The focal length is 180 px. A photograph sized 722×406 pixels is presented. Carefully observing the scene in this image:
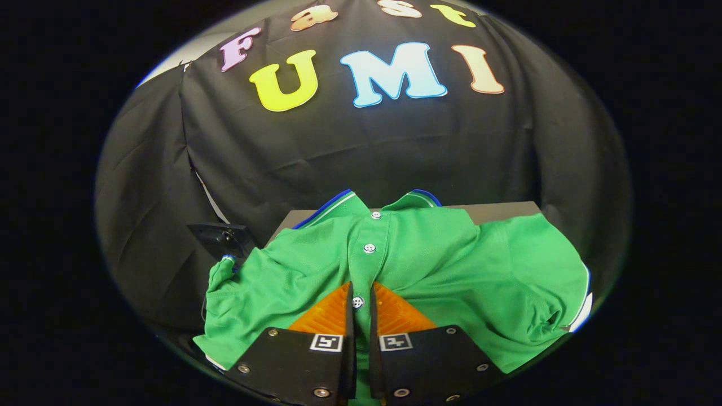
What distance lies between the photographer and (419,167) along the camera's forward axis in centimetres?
71.8

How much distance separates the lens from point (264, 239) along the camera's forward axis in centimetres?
97.4

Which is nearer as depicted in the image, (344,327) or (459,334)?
(459,334)

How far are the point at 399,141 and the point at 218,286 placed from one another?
725mm

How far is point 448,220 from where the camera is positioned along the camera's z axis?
0.18 meters

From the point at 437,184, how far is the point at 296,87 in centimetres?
77.3

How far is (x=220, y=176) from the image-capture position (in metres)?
0.71

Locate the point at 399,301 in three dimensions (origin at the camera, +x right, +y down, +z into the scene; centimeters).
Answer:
(2.2, 7.0, 10.8)

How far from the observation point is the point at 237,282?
0.524 feet

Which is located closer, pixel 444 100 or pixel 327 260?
pixel 327 260

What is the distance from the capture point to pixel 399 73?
0.48m

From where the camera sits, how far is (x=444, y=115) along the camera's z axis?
563mm

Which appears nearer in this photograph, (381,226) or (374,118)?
(381,226)

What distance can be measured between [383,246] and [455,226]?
7.5cm

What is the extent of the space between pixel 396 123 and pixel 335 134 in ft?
0.80

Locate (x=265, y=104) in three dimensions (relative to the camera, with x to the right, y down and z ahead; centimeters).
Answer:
(-43.8, -53.6, 59.0)

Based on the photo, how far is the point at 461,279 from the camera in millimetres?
128
